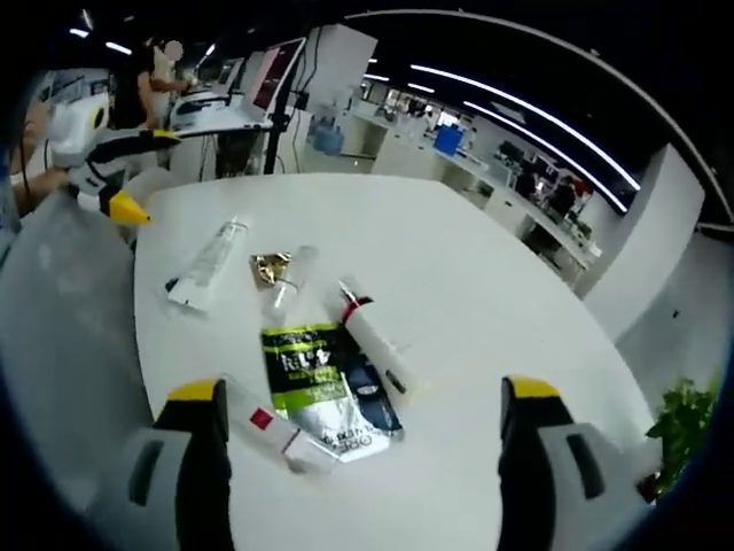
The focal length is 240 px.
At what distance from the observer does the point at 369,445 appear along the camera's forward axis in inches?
7.36

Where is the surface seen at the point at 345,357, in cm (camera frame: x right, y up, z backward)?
(-2.0, -9.2, -25.2)

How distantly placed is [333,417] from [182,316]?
0.199 metres

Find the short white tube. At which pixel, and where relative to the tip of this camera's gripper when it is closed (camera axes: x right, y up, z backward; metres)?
[288,288], offset (-0.099, 0.038, -0.142)

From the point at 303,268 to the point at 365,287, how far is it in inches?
3.90

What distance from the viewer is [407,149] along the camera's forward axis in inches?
99.56

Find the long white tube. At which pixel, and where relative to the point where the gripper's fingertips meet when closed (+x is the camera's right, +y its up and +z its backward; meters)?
(208, 264), offset (-0.206, 0.067, -0.127)

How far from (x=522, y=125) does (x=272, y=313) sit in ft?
18.369

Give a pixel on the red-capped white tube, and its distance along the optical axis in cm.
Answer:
(376,340), 24.8 cm

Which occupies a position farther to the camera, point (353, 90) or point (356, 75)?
point (356, 75)

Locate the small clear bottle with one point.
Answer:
(275, 431)

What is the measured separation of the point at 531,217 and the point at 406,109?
3.949 metres

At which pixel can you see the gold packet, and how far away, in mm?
[271, 266], 319 mm

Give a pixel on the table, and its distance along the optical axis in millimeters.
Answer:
(493, 310), 419 millimeters

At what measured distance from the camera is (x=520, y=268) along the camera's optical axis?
0.638 meters

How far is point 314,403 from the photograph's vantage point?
202mm

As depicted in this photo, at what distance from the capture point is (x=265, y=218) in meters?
0.404

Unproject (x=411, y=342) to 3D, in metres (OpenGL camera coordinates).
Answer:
(0.061, -0.090, -0.300)

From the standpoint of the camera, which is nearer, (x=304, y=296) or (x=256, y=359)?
(x=256, y=359)

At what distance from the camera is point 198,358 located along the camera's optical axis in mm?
192

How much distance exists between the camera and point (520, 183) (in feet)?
10.607

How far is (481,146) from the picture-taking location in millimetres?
4326
